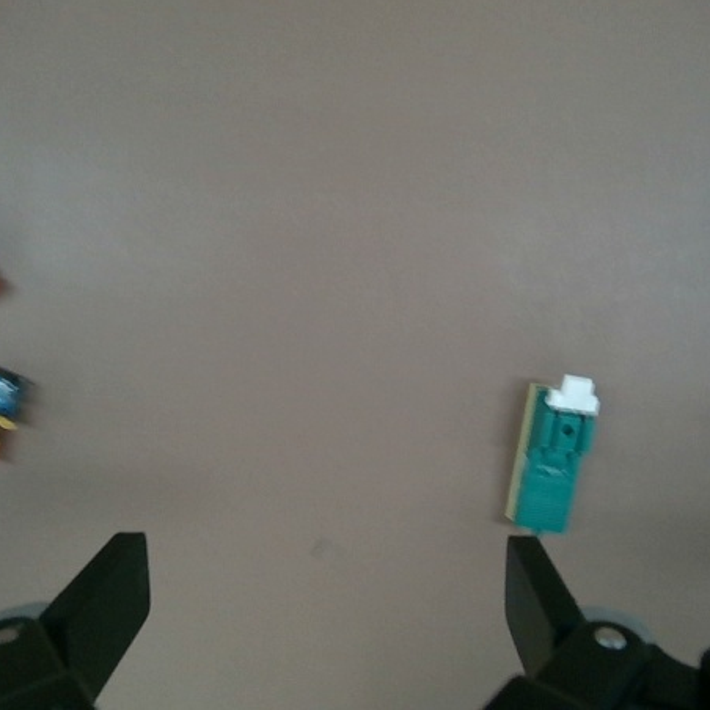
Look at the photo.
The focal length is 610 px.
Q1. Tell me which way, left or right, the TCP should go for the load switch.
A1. Right.

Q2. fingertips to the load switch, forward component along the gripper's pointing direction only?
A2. Approx. 33.0cm.

